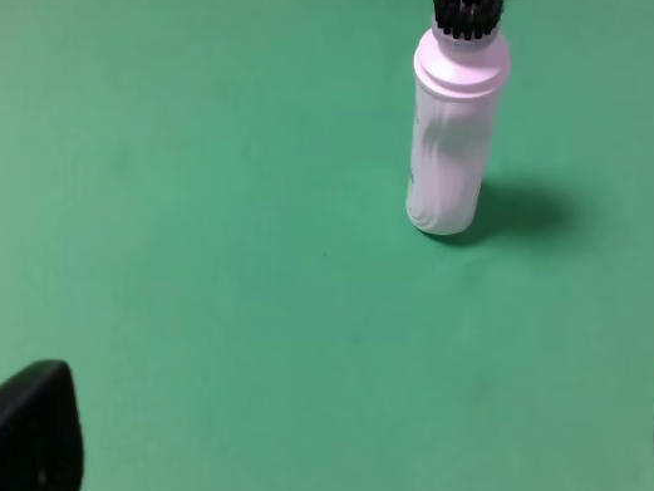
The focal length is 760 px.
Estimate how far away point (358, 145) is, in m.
0.441
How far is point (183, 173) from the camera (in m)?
0.433
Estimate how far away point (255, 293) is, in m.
0.391
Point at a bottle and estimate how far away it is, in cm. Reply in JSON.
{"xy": [461, 55], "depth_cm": 30.2}
